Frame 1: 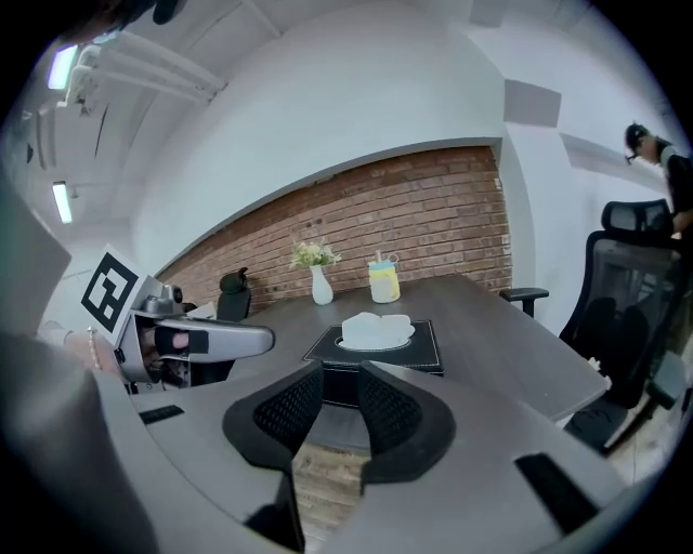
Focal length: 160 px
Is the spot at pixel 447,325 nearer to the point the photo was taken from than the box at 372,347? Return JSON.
{"estimate": false}

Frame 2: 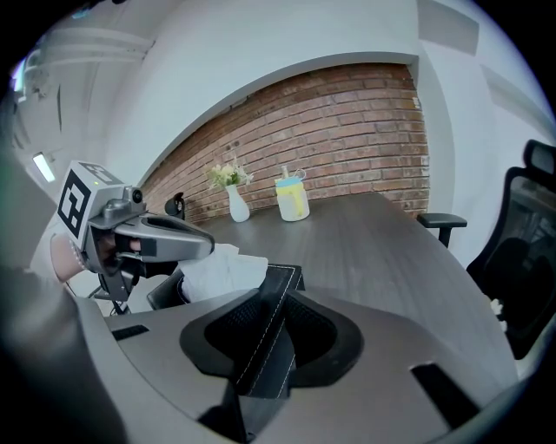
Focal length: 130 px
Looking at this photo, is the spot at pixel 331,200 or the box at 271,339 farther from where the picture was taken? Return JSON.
{"estimate": "spot at pixel 331,200"}

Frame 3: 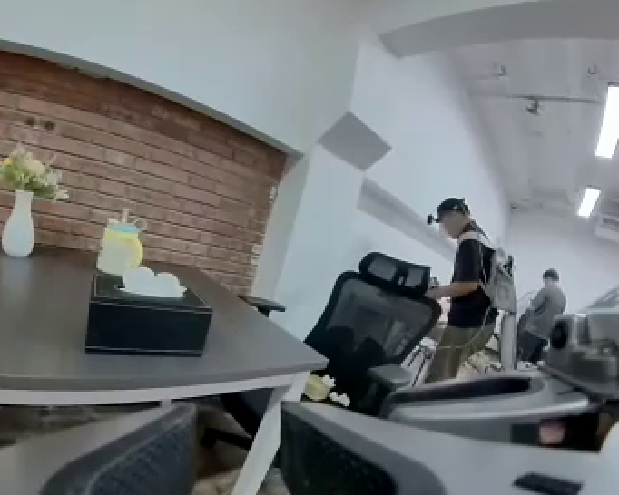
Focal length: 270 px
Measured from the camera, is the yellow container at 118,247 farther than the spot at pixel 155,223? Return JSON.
{"estimate": false}

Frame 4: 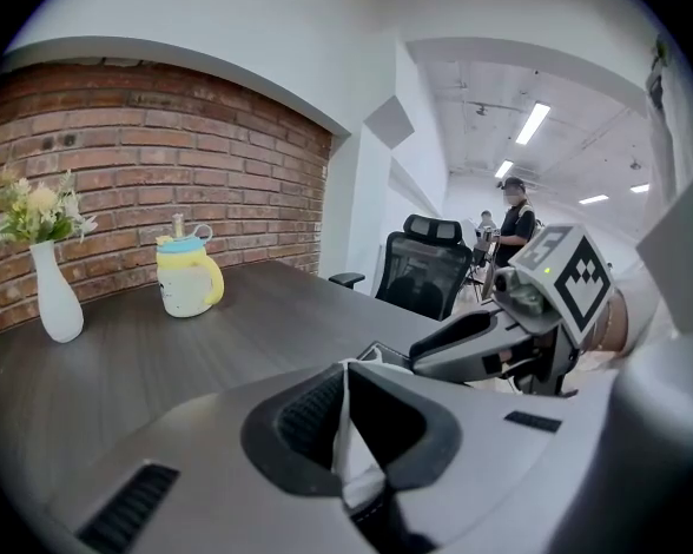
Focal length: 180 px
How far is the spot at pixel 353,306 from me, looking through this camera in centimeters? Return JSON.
{"estimate_cm": 48}

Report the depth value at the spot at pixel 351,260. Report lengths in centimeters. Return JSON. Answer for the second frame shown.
{"estimate_cm": 25}

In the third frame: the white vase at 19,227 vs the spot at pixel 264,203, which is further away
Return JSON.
{"estimate": "spot at pixel 264,203"}

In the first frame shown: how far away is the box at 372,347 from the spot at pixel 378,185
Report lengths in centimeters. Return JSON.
{"estimate_cm": 83}

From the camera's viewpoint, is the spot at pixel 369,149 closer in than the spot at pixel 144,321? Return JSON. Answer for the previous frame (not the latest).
{"estimate": false}

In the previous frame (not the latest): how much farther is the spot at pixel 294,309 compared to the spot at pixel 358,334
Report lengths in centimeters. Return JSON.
{"estimate_cm": 19}

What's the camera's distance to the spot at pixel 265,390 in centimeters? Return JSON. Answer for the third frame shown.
{"estimate_cm": 87}

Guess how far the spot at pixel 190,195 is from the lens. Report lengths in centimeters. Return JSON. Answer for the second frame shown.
{"estimate_cm": 101}

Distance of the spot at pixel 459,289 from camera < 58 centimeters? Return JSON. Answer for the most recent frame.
{"estimate": false}

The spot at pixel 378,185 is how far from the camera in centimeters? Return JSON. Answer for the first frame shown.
{"estimate_cm": 79}

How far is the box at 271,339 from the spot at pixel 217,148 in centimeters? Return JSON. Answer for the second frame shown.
{"estimate_cm": 98}

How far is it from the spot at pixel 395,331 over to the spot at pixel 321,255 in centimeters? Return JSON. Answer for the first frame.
{"estimate_cm": 58}

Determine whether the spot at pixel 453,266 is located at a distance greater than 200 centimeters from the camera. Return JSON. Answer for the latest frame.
{"estimate": false}

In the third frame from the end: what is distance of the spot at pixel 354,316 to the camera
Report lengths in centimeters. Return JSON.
{"estimate_cm": 6}

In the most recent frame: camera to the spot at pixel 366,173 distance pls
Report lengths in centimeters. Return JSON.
{"estimate_cm": 90}

